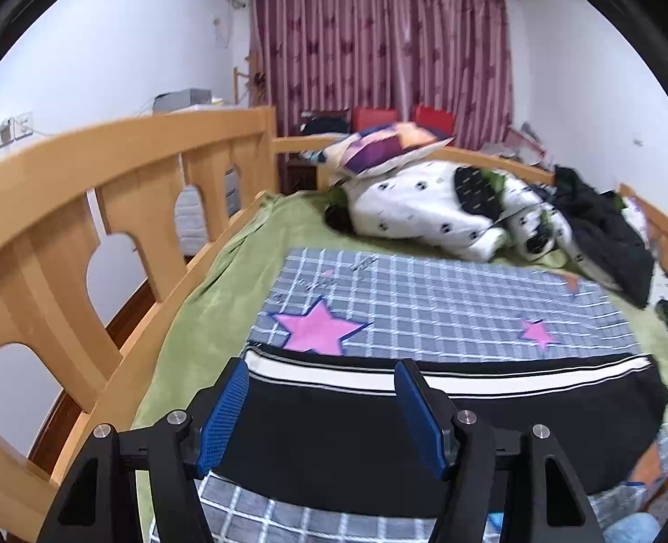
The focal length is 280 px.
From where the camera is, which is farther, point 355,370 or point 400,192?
point 400,192

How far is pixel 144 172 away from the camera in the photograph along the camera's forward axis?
1.130 ft

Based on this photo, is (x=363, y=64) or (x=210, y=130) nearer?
(x=210, y=130)

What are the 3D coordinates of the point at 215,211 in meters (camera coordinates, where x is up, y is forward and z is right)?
(0.155, 0.640, -0.297)

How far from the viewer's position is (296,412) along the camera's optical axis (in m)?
0.325

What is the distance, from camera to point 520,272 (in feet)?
2.075

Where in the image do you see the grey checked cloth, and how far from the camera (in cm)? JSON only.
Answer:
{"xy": [438, 304], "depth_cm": 53.9}

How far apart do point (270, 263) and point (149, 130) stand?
41.0 cm

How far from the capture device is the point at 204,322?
0.469 metres

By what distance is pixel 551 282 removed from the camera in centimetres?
59.8

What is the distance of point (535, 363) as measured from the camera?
0.372 metres

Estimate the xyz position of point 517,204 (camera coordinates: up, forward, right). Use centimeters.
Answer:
(19.7, 63.4, 51.7)

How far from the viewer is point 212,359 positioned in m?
0.400

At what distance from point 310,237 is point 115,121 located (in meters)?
0.604

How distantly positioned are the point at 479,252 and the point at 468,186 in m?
0.179

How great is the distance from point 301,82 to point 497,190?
6.508 ft

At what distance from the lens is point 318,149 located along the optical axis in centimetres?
97.2

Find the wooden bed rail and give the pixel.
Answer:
(58, 232)

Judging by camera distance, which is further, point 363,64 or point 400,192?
point 363,64
